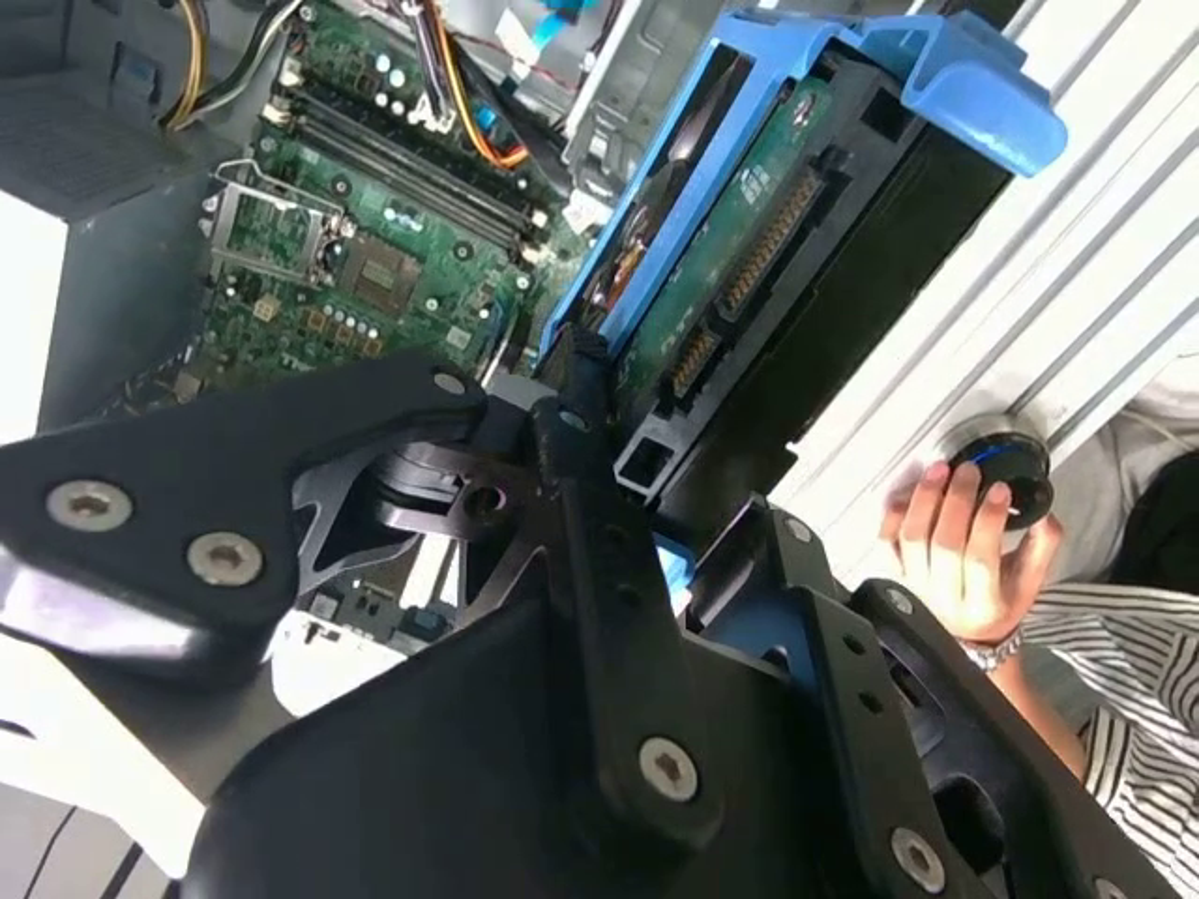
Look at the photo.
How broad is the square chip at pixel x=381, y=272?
~0.041 m
